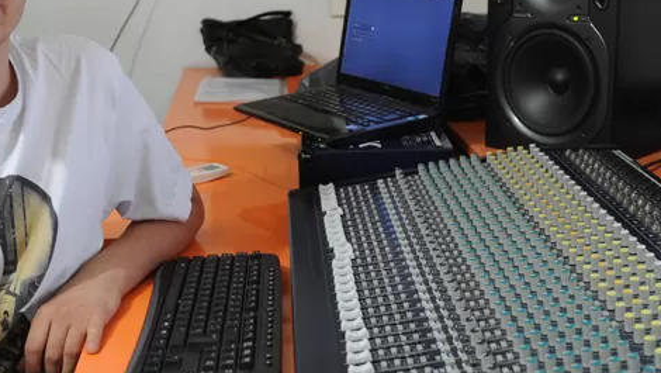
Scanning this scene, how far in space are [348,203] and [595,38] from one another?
1.82 feet

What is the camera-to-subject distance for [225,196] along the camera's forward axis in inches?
62.7

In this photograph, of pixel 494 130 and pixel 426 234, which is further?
pixel 494 130

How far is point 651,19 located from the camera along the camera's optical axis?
1536 mm

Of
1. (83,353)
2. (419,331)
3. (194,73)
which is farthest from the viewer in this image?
(194,73)

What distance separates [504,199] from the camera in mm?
1211

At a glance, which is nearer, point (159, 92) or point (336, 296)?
point (336, 296)

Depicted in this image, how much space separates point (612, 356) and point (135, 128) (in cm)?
82

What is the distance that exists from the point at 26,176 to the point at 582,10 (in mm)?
915

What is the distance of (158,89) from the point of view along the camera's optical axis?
9.04 feet

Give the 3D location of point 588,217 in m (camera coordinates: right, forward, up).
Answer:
(0.31, 1.10, -0.04)

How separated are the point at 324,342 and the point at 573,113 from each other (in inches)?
34.2

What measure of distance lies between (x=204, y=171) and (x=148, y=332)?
708 mm

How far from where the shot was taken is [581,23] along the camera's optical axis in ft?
5.10

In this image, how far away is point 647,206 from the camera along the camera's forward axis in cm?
113

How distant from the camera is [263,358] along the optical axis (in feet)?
3.08

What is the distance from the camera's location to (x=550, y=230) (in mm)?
1083

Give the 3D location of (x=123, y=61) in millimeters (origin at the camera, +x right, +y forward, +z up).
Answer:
(-581, 2718, 353)

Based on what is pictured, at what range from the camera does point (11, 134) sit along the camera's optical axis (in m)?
1.24

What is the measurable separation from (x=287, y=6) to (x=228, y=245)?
4.73 feet

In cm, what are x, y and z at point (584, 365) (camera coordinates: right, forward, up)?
(21, 77, -15)

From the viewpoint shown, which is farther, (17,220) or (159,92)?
(159,92)

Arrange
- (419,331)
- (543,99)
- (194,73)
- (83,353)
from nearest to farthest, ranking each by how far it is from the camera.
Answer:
(419,331) → (83,353) → (543,99) → (194,73)
